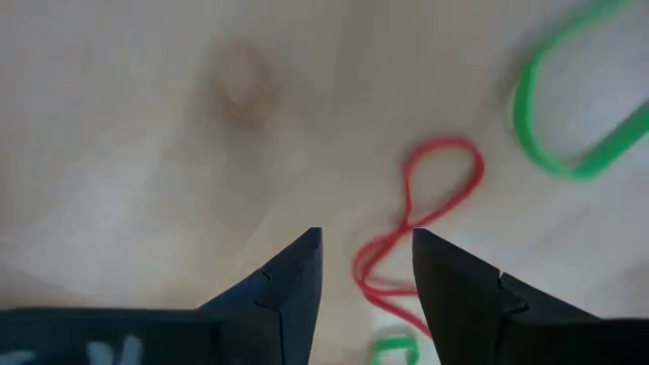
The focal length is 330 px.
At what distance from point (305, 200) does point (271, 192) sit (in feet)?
0.046

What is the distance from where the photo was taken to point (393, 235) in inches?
5.50

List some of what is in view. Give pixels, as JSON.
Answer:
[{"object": "twisted red band", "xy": [421, 203]}]

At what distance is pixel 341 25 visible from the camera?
9.5 cm

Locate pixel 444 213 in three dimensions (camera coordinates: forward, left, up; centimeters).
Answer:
(13.2, -4.7, -1.1)

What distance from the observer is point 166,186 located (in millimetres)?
130

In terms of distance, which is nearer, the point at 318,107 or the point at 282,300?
the point at 282,300

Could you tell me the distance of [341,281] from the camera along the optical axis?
0.516 feet

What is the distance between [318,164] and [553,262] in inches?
4.51

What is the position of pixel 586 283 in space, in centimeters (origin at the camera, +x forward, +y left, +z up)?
(15.2, -12.1, -4.6)

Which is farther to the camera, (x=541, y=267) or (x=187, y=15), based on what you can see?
(x=541, y=267)

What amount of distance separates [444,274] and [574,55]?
0.078m

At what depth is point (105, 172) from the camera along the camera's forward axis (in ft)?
0.418

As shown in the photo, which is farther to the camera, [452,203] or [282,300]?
[452,203]

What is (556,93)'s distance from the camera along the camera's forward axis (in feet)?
0.341

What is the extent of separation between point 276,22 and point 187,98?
4.0 cm

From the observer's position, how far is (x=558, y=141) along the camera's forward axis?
0.113 m

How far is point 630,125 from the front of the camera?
0.108m
